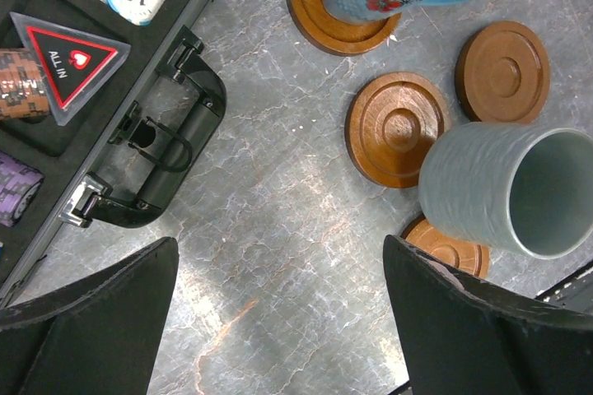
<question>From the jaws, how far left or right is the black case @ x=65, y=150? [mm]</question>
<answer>143mm to the left</answer>
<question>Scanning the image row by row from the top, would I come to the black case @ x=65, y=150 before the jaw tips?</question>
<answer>Yes</answer>
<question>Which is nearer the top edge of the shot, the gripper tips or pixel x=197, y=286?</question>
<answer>The gripper tips</answer>
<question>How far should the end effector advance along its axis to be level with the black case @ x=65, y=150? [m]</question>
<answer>Approx. 0.096m</answer>
